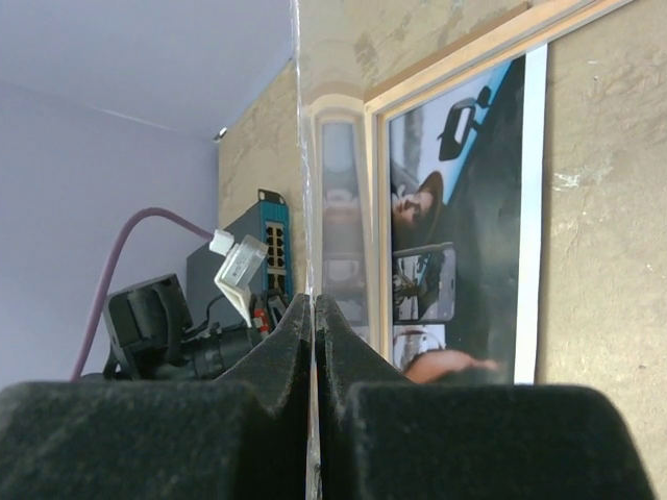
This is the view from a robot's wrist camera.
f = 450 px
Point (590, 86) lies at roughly 31.8 cm from the camera.
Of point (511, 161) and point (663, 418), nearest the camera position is point (663, 418).
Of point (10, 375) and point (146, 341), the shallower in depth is point (146, 341).
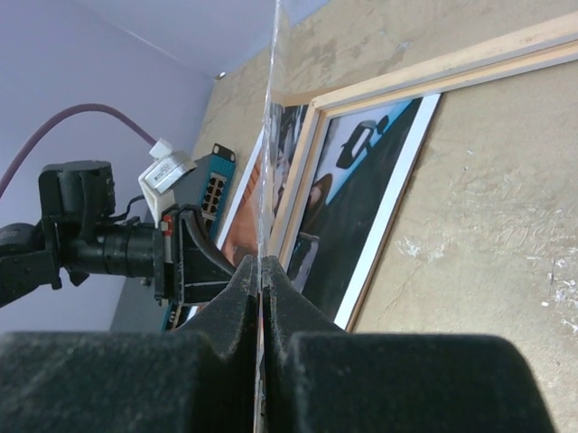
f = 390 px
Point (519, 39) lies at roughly 29.1 cm from the camera.
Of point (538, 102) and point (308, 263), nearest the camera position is point (538, 102).
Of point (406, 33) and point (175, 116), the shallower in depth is point (406, 33).
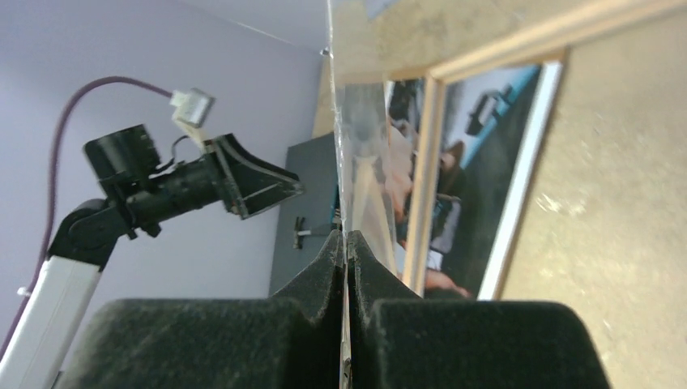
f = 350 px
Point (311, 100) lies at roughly 91.9 cm from the camera.
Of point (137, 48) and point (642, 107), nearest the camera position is point (642, 107).
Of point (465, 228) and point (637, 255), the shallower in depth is point (637, 255).
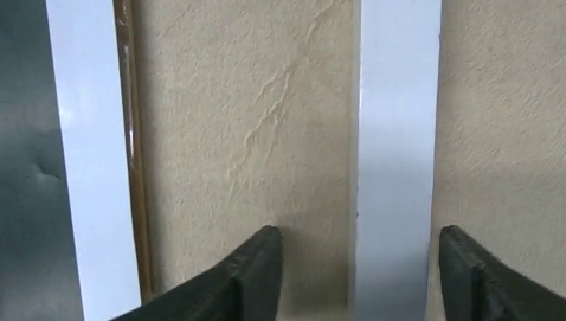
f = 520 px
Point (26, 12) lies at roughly 14.2 cm from the camera.
